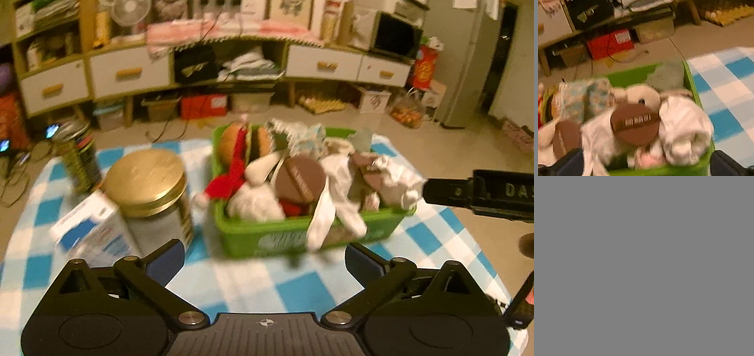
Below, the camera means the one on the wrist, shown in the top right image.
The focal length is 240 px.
I'd like the distance from the camera to the spot at (705, 149). Report lengths in cm. Say it as you would aloud.
Twenty-two centimetres

Give the depth of the spot at (626, 32) relative to the camera. Report lengths in cm. Say it as you would aloud.
One hundred twenty centimetres

Tell me which of the spot at (548, 122) and the spot at (609, 133) sits nearer to the lens.
The spot at (609, 133)

Tell me if the spot at (598, 12) is beyond 53 centimetres from the camera.
Yes

Is it the case that the spot at (540, 117) is closer to the camera than the spot at (655, 57)?
Yes

If you measured straight from the spot at (540, 117) to the spot at (609, 133) with a ruler, what would you get in cm? Say it as you would aloud.
Twelve centimetres

Quick check: how far is the spot at (626, 32) from the spot at (598, 12) in cm? Say it as you would aloud.
Nineteen centimetres

